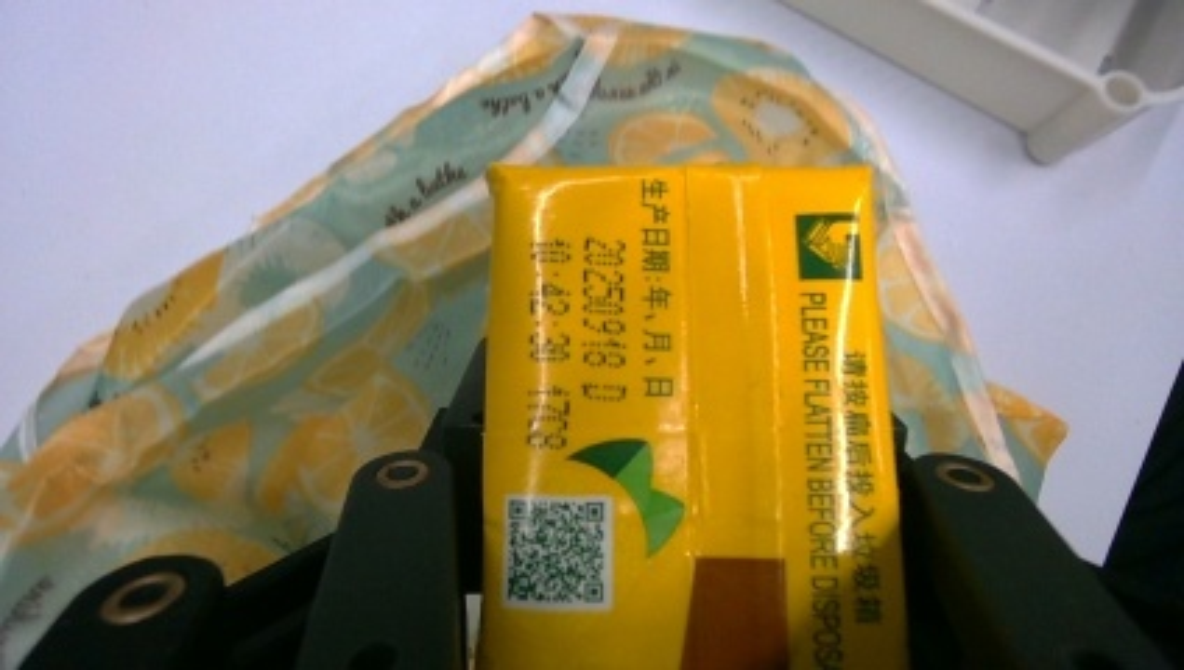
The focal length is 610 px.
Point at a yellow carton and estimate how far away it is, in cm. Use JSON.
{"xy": [691, 420], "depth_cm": 7.0}
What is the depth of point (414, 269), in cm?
14.7
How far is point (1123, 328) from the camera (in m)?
0.22
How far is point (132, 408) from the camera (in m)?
0.14
